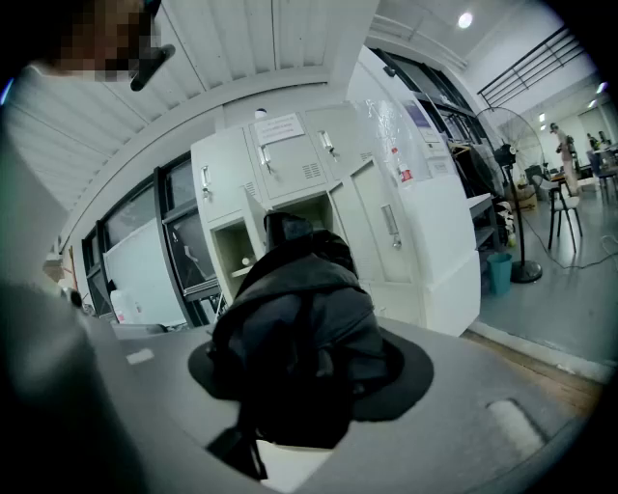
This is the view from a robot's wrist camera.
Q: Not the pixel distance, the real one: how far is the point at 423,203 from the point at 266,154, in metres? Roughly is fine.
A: Around 0.75m, point to point.
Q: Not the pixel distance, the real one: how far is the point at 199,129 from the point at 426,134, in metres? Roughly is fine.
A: Around 2.30m, point to point.
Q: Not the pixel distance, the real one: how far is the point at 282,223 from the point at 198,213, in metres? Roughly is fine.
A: Around 1.55m, point to point.
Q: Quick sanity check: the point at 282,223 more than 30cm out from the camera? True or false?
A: false
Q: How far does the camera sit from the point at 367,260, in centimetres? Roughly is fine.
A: Approximately 52cm.
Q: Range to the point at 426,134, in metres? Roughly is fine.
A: 1.08m from the camera.
